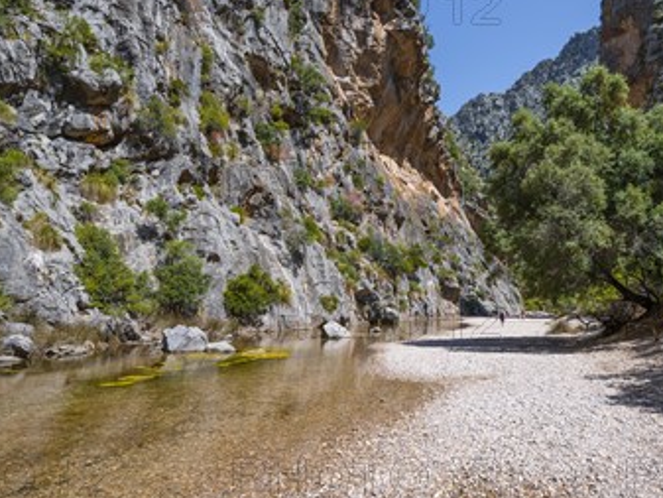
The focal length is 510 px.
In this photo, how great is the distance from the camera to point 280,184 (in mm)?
44545

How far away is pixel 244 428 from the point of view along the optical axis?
33.8 ft

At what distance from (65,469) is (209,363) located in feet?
37.7

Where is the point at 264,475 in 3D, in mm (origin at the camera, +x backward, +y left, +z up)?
(-7621, 836, -3123)

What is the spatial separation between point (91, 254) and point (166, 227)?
6.22 metres

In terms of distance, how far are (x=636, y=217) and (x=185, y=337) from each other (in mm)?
19844

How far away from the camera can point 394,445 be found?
848cm

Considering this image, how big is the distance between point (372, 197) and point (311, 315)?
931 inches

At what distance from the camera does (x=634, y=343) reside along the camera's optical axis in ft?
63.5

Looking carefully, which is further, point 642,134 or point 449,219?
point 449,219

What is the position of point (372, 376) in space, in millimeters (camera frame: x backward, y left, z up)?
(-15828, -1390, -3853)

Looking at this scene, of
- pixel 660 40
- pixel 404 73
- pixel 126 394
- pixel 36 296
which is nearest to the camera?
pixel 126 394

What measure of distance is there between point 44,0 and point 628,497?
35.9 m

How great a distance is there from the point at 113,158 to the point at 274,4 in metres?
29.4

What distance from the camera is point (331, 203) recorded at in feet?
173

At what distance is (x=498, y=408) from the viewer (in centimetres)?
1048

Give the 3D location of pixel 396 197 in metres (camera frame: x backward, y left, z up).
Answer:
(-63.43, -8.53, 6.53)

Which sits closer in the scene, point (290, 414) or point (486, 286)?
point (290, 414)

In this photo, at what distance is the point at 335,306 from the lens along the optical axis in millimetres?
41456

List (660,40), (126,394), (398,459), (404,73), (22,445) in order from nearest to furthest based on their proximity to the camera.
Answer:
(398,459) < (22,445) < (126,394) < (660,40) < (404,73)

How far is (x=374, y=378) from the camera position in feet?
50.6

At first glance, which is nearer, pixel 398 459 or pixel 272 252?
pixel 398 459

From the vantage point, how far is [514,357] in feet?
61.0
